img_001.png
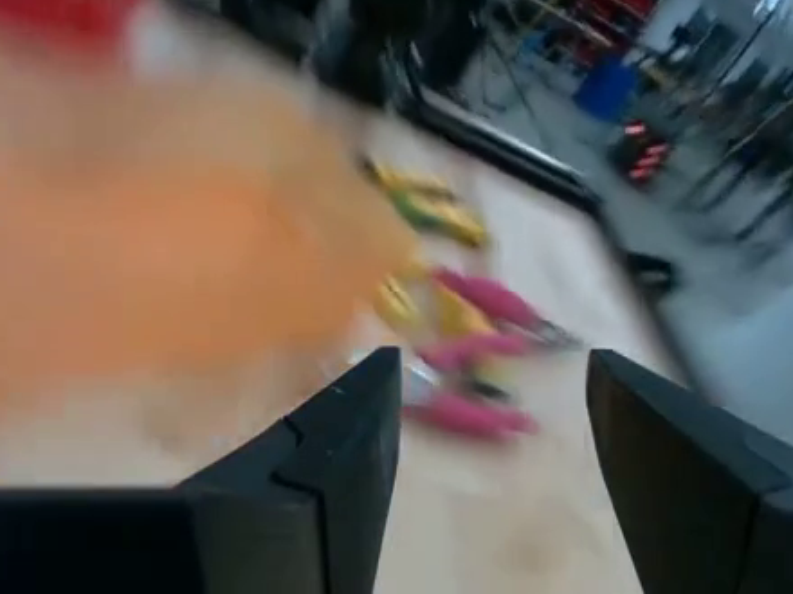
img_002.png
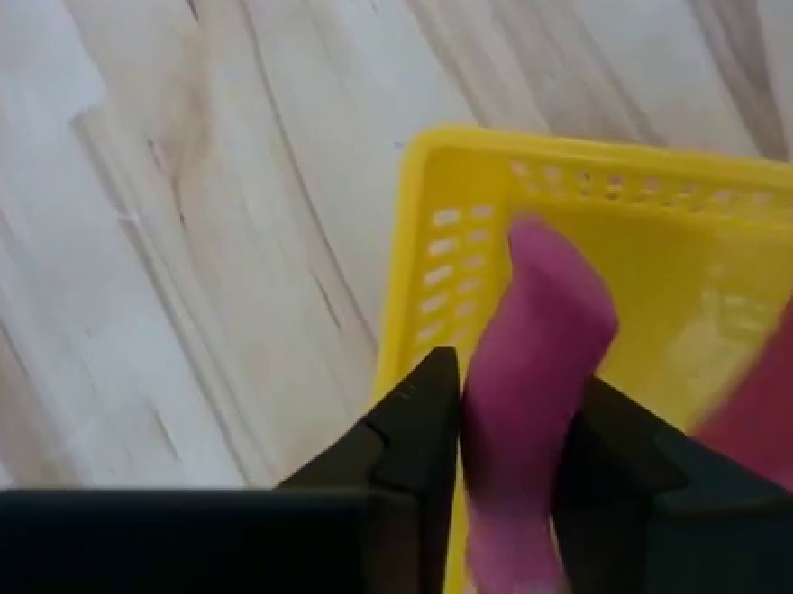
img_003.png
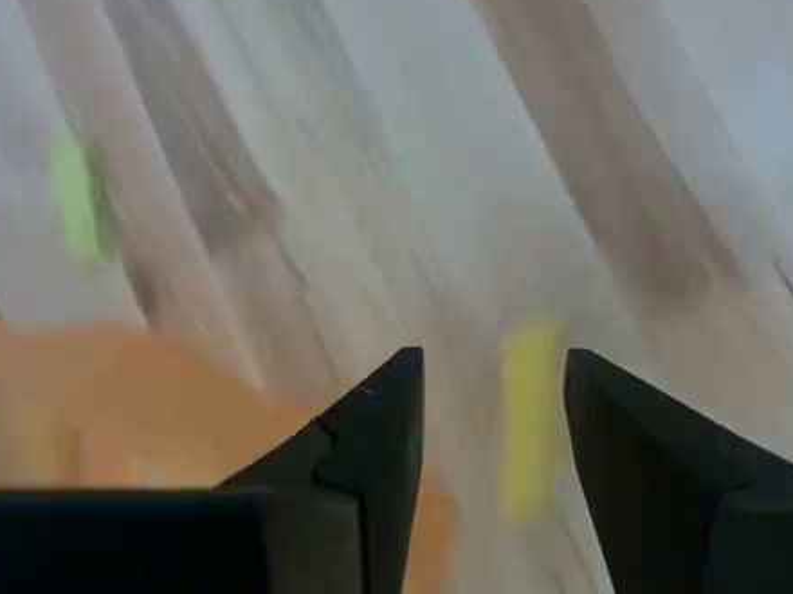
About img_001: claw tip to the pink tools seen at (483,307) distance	12 inches
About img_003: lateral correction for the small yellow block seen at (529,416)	right
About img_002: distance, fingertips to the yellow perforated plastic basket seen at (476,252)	2 inches
